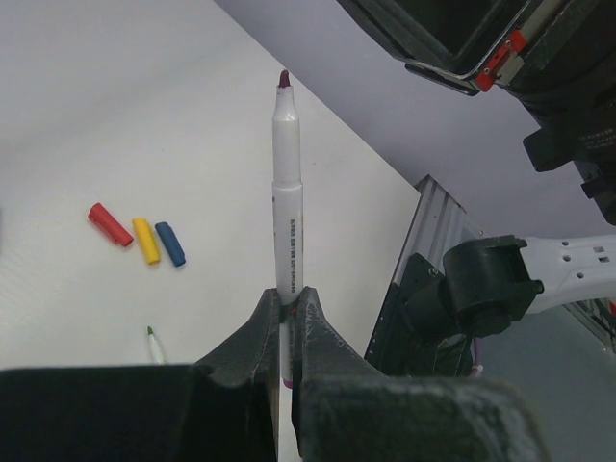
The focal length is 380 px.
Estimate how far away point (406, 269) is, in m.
0.499
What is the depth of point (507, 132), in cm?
56.6
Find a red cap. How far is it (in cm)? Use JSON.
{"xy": [111, 223], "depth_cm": 30.5}
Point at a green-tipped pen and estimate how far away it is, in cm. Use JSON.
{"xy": [154, 341], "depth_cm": 28.3}
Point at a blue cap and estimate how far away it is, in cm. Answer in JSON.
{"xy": [170, 243], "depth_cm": 32.7}
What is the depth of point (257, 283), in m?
0.366
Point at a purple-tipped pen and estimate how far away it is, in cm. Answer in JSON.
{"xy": [286, 192], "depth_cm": 11.5}
